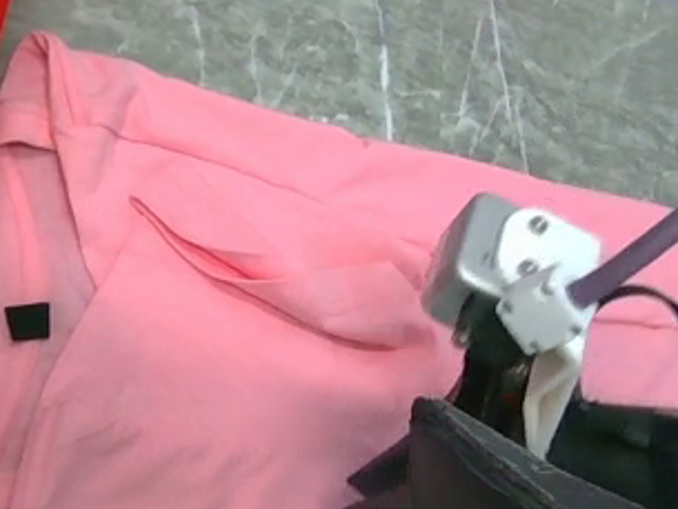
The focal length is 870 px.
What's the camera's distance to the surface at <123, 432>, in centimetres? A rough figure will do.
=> approximately 36 centimetres
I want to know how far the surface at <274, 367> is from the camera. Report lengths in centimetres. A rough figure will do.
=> approximately 42 centimetres
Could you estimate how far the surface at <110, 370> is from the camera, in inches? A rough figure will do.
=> approximately 14 inches
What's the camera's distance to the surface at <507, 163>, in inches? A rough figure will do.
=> approximately 23 inches
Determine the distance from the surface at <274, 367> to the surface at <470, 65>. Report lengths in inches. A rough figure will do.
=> approximately 11 inches
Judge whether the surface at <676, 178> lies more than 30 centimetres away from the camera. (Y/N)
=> Y
